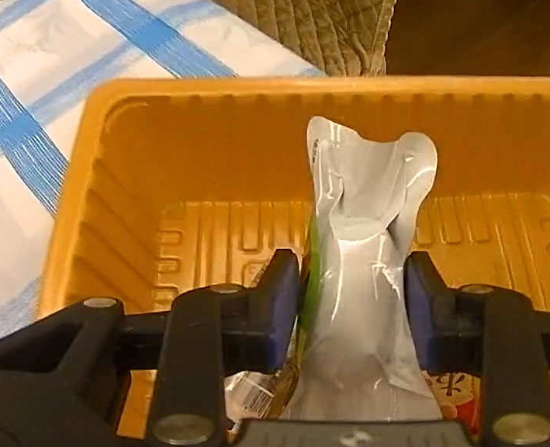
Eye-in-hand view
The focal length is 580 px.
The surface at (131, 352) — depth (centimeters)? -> Approximately 9.9 cm.
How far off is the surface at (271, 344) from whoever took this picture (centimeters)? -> About 10.1 cm from the camera.
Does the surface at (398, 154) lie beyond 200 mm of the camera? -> No.
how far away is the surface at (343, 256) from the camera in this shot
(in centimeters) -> Close to 14.9 cm.
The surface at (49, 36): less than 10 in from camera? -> No.
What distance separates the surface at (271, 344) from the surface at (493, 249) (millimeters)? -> My estimate is 221 mm.
